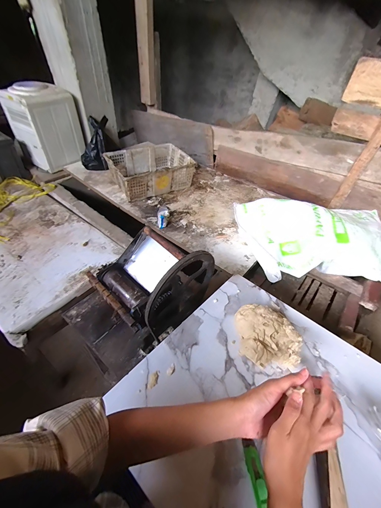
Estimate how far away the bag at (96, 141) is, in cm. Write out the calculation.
Endpoints: (91, 116), (90, 170)
Real size ~ 36.0 cm
Apparent size = sqrt((91 - 90)**2 + (170 - 116)**2) = 54 px
Focal length ~ 230 px
Distance from the camera = focal length * real size / apparent size = 230 * 36.0 / 54 = 153.3 cm
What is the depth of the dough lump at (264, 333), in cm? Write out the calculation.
Endpoints: (239, 337), (301, 337)
Real size ~ 14.6 cm
Apparent size = 301 - 239 = 62 px
Distance from the camera = focal length * real size / apparent size = 230 * 14.6 / 62 = 54.2 cm
